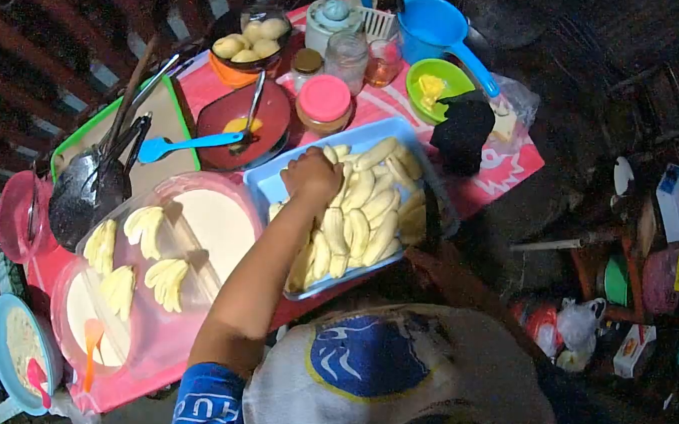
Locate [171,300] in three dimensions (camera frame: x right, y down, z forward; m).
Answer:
(-0.258, 0.134, 0.411)

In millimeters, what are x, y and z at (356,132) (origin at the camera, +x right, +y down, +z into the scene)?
(32, -148, 561)

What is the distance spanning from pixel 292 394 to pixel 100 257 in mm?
440

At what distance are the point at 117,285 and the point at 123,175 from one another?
25.5cm

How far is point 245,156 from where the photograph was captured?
0.557 m

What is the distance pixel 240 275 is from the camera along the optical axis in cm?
31.7

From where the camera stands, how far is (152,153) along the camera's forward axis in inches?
21.03

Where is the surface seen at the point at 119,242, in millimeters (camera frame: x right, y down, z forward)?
(-382, 46, 437)

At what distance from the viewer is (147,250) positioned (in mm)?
426

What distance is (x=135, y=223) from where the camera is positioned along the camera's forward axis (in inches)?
16.80

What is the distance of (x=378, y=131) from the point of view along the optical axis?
57.3 cm

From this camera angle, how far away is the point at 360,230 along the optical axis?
49.3cm

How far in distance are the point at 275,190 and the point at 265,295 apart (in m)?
0.265

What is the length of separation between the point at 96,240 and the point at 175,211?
0.162 m

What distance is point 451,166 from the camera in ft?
1.846

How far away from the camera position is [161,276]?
1.358 feet
